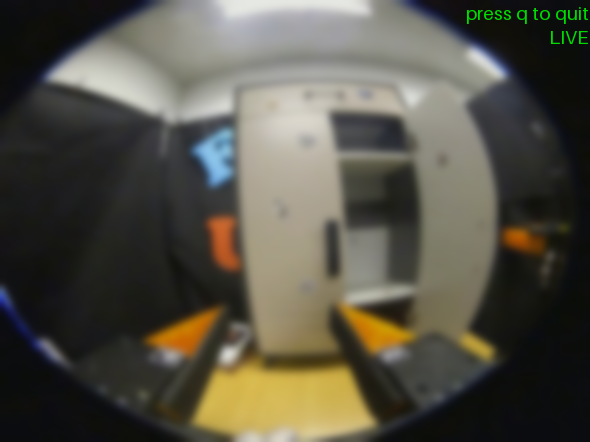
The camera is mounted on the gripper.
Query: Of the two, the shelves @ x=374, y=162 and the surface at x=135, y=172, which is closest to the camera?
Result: The shelves @ x=374, y=162
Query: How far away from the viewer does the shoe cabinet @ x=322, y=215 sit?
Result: 0.474 meters
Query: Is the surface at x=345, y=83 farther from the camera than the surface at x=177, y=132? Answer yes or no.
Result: No
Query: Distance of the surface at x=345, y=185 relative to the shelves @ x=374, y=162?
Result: 0.222 meters
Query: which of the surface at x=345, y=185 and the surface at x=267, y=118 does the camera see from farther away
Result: The surface at x=345, y=185
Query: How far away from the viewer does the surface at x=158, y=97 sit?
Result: 1.030 meters
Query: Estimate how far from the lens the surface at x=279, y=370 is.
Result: 0.520 meters
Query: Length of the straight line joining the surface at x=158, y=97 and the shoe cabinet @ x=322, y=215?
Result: 1.773 meters
